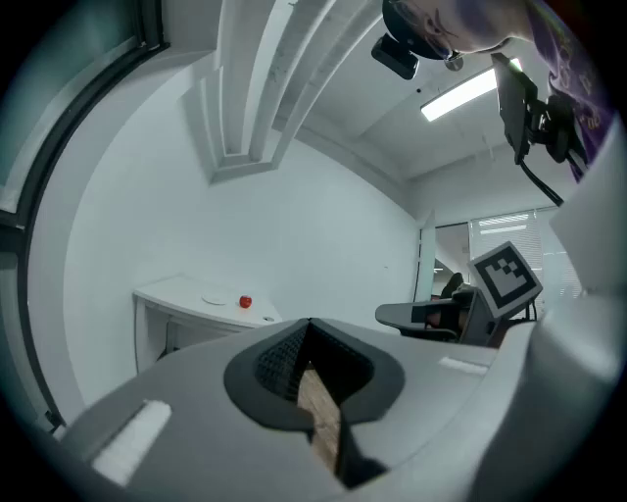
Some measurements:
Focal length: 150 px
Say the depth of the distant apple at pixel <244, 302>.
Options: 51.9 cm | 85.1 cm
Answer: 85.1 cm
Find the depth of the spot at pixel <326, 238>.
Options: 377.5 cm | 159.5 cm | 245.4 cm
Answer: 159.5 cm
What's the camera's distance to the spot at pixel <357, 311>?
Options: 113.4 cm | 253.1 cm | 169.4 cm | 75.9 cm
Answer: 169.4 cm
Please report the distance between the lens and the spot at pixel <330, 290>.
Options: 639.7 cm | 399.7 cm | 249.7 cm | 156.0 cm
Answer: 156.0 cm
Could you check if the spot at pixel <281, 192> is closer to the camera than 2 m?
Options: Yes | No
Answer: Yes
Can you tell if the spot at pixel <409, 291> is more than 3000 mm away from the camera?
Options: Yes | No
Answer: No
